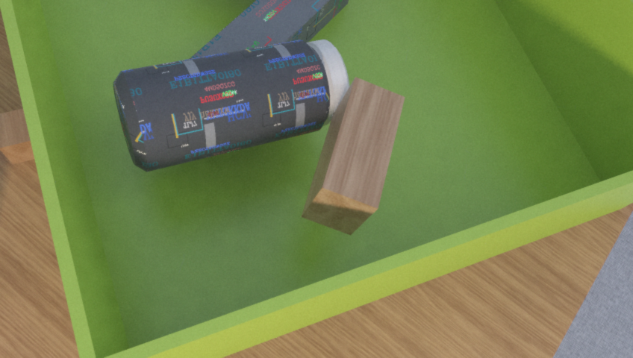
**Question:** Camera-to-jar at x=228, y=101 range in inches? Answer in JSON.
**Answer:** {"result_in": 13.8}

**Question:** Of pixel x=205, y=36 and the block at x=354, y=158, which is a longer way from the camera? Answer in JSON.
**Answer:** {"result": "pixel x=205, y=36"}

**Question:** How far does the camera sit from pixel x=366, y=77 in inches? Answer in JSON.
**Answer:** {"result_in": 19.0}

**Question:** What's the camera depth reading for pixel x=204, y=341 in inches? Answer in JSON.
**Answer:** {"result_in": 11.3}

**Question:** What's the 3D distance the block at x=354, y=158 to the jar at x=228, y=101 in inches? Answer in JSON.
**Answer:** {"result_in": 3.4}

